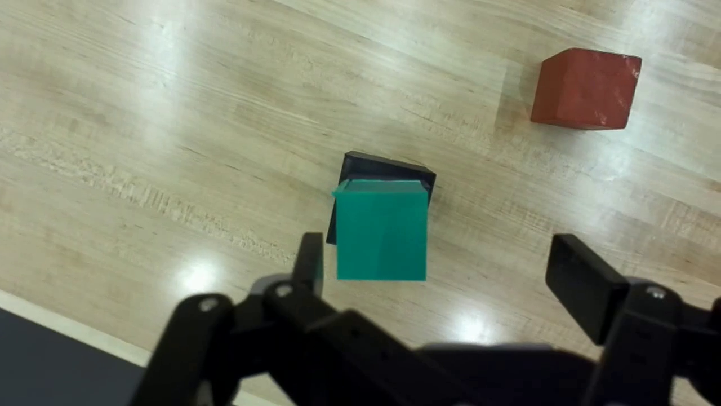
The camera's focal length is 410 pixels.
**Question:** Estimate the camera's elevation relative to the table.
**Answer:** The camera is 0.363 metres above the table.

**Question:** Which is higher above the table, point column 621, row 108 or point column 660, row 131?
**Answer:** Of point column 621, row 108 and point column 660, row 131, point column 621, row 108 is higher.

